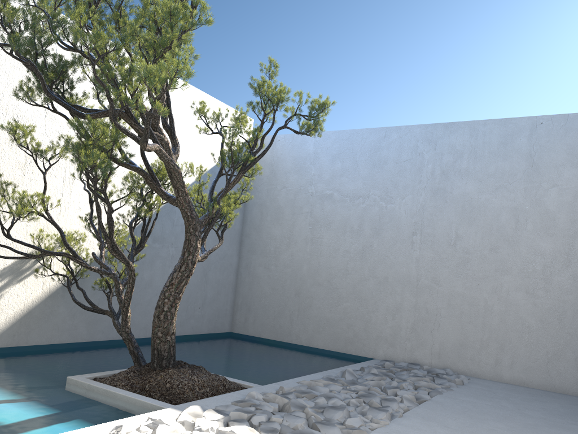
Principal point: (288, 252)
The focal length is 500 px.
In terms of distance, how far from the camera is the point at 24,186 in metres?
4.33

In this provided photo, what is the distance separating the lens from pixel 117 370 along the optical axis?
387 centimetres

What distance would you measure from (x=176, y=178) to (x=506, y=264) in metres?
3.53

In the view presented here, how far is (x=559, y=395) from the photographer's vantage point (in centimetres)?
470

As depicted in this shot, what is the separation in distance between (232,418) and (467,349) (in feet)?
10.7

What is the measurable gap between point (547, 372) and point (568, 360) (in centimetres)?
22

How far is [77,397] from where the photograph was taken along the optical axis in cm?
317

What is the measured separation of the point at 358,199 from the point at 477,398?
2.79 meters

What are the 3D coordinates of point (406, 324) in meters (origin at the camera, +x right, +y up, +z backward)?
(1.33, -0.81, -5.65)

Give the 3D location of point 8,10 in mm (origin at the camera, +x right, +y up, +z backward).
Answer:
(-1527, 1322, -2721)

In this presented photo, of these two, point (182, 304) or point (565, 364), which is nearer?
point (565, 364)

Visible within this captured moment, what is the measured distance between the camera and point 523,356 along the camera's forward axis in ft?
16.4

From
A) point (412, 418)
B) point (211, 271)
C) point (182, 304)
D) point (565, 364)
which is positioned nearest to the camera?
point (412, 418)

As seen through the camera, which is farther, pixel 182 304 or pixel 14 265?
pixel 182 304

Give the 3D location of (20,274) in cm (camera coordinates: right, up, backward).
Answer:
(-234, -19, -434)

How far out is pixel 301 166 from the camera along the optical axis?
6580 millimetres

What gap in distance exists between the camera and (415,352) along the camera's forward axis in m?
5.57

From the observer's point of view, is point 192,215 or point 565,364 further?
point 565,364

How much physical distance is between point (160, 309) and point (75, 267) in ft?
5.81

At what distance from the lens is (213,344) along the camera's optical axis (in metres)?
5.91

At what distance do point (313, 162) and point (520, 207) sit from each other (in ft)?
8.42

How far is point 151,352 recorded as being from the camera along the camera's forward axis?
3.55m

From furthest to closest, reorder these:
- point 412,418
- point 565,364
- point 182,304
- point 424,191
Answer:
point 182,304 → point 424,191 → point 565,364 → point 412,418
